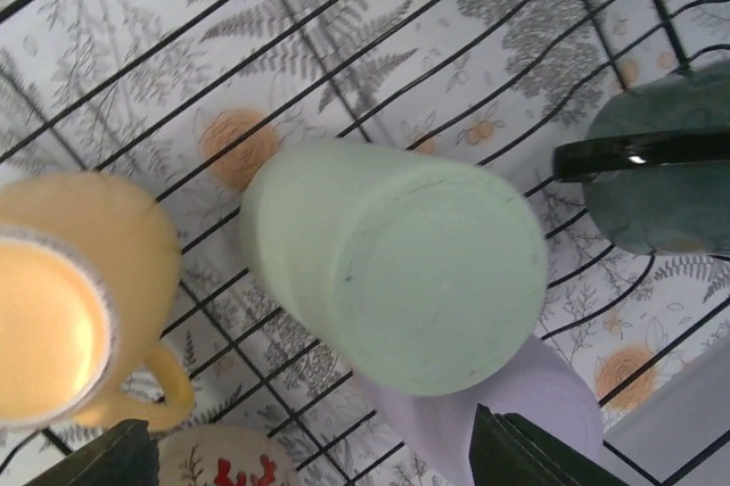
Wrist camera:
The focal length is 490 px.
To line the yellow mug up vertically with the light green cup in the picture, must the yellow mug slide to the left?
No

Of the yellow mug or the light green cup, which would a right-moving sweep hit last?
The light green cup

